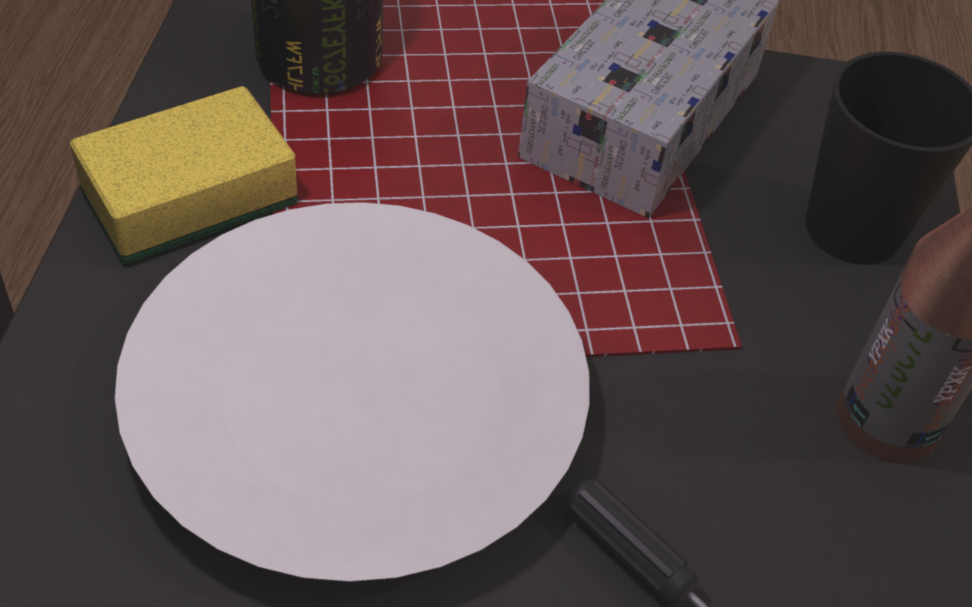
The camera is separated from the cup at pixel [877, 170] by 0.69 m.
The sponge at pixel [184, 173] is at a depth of 0.71 m.
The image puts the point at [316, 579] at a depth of 0.60 m.
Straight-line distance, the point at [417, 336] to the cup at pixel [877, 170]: 0.27 m.
